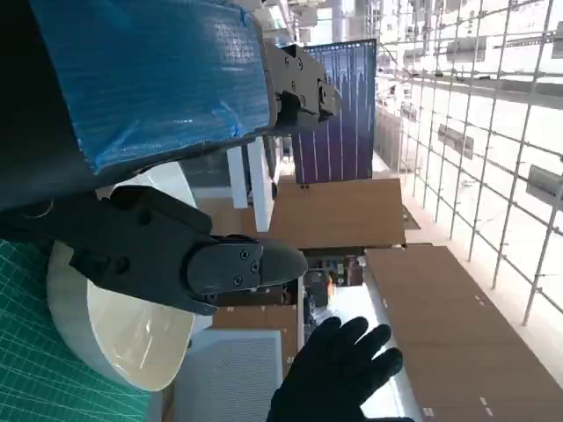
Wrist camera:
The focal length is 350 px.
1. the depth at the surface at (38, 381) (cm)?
24.3 centimetres, roughly.
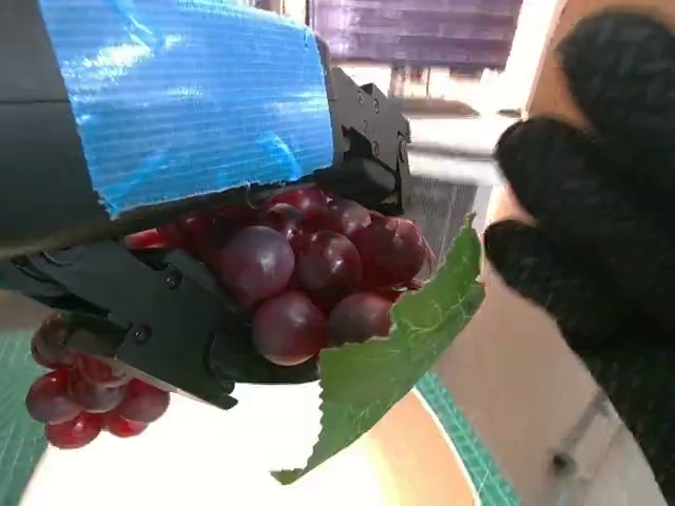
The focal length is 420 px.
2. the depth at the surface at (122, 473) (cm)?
26.3 centimetres, roughly.
